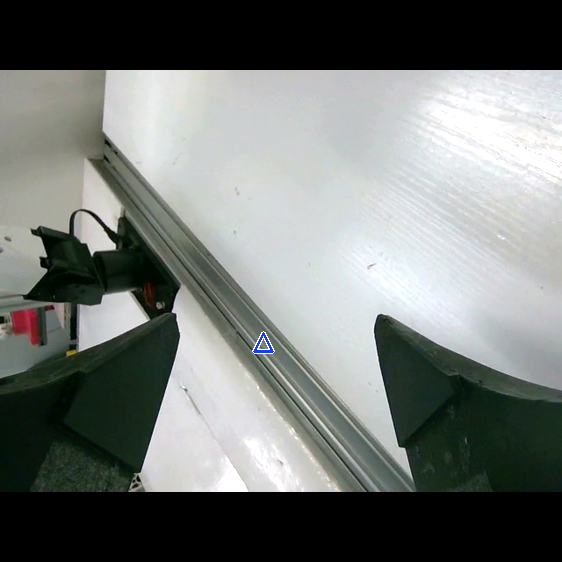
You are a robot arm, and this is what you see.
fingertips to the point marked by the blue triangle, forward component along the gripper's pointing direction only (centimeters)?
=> 9.6 centimeters from the fingertips.
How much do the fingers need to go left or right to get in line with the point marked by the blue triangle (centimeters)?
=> Should be 2.0 centimeters left.
